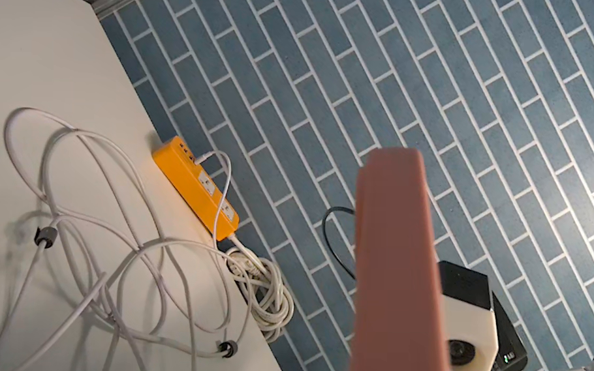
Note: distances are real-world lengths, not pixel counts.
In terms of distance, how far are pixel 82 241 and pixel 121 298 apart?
58mm

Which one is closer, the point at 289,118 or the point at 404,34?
the point at 404,34

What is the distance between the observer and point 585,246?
65.1cm

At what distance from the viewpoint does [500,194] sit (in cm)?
66.8

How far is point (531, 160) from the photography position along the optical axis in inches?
25.64

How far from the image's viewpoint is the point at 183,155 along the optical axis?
0.662m

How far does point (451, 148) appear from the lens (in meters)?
0.673

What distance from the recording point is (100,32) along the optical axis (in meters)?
0.682

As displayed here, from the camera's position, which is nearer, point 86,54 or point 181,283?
point 181,283

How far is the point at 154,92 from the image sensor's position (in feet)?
2.458

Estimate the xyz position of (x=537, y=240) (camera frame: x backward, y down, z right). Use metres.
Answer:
(-0.665, 0.090, 0.397)

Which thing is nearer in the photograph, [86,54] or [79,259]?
[79,259]

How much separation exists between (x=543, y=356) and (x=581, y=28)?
515 millimetres

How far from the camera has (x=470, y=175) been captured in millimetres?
673

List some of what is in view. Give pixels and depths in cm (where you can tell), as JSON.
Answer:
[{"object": "orange power strip", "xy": [196, 187], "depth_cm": 66.3}, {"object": "pink-cased phone", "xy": [395, 303]}]

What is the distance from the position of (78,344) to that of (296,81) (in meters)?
0.442

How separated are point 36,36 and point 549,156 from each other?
2.307 ft

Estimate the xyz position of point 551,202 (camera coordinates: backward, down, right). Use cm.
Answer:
(-65.3, 3.0, 41.7)
